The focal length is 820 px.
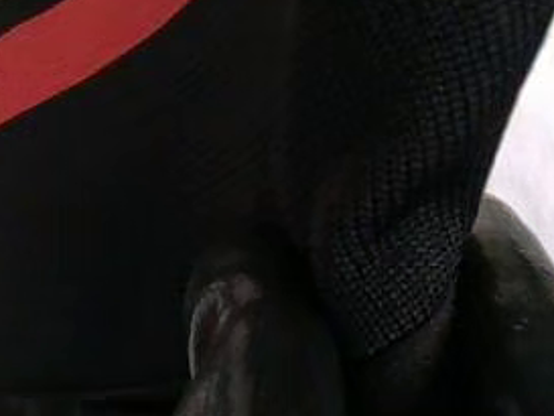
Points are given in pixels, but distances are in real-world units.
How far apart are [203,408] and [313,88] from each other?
0.028 meters

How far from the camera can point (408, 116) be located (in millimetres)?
64

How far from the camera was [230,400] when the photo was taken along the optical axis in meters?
0.061

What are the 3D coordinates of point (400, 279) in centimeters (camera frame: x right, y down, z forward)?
(1.0, 0.6, 6.9)

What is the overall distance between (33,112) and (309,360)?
0.091 m

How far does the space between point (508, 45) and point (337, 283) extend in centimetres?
2.4

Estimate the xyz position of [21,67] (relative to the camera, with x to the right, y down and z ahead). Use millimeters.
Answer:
(-43, -23, 137)

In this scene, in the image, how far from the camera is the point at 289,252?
0.074 metres

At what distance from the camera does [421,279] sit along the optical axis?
6.9 centimetres

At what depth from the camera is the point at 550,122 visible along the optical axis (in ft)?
3.103

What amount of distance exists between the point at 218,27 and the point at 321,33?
0.048 meters

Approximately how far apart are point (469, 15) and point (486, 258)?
0.022 metres

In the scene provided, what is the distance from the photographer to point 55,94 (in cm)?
13.5

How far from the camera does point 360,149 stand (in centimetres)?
6.7

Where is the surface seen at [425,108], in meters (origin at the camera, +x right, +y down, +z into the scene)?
(0.011, -0.008, 0.063)

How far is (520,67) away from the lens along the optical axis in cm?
6.4

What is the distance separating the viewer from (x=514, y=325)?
0.218 feet
